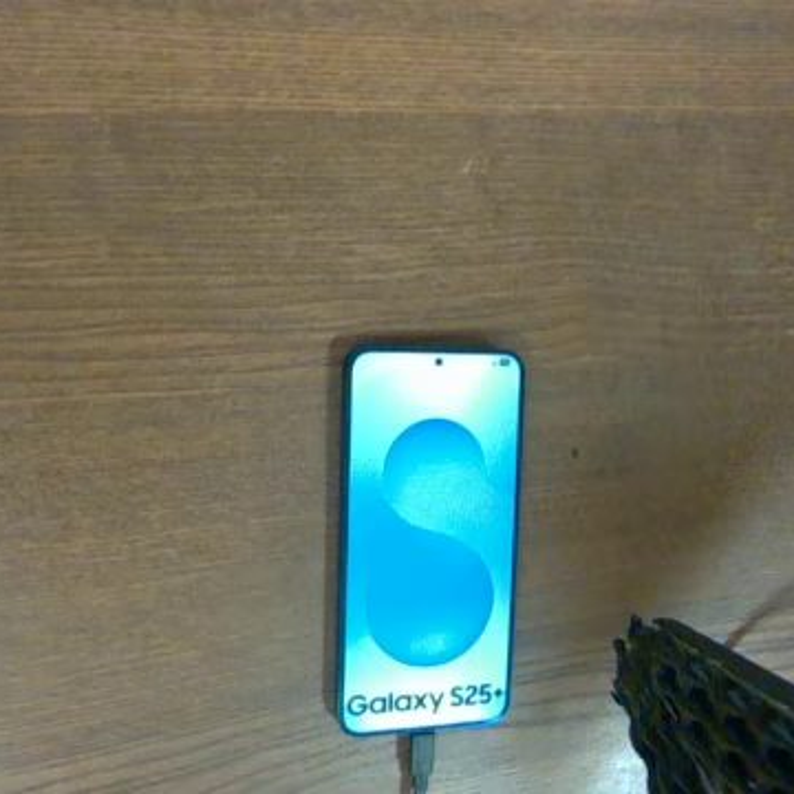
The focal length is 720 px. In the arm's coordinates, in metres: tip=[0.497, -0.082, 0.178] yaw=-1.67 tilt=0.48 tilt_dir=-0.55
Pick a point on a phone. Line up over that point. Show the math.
Phone: at (433, 400)
Spot straight below the gripper: (197, 469)
Gap right in the image ~ 0.093 m
Gap up in the image ~ 0.027 m
Image right, in the arm's axes = (cos(yaw), sin(yaw)) = (cos(-1.67), sin(-1.67)) = (-0.099, -0.995)
Image up, in the arm's axes = (-sin(yaw), cos(yaw)) = (0.995, -0.099)
Move = gap right * image right + gap up * image up = 0.093 * (-0.099, -0.995) + 0.027 * (0.995, -0.099) = (0.018, -0.095) m
Goal = tip + move = (0.497, -0.082) + (0.018, -0.095) = (0.515, -0.177) m
Distance to move = sqrt(0.018**2 + (-0.095)**2) = 0.097 m
Already lined up (within 0.02 m)? 0.097 >= 0.02, so no
